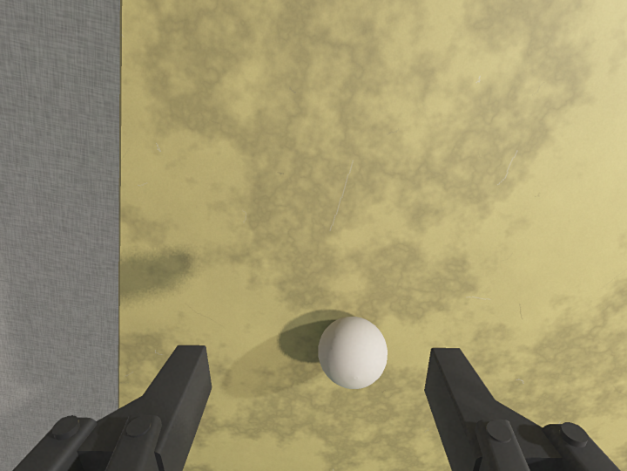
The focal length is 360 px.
The spot at x=393, y=315 or the ball located at x=353, y=352: which one is farther away from the camera? Tell me briefly.
=> It's the spot at x=393, y=315.
Is the spot at x=520, y=189 more in the foreground than the spot at x=103, y=184?
=> Yes
The spot at x=393, y=6: more than 29 centimetres from the lens or not?
=> No
Tell me the distance from the viewpoint to the spot at x=109, y=389. Report lengths in cm. Tell me briefly.
=> It's about 155.0 centimetres away.
Compare the spot at x=102, y=234 with the spot at x=54, y=372: which one is closer to the camera? Tell me briefly.
=> the spot at x=102, y=234
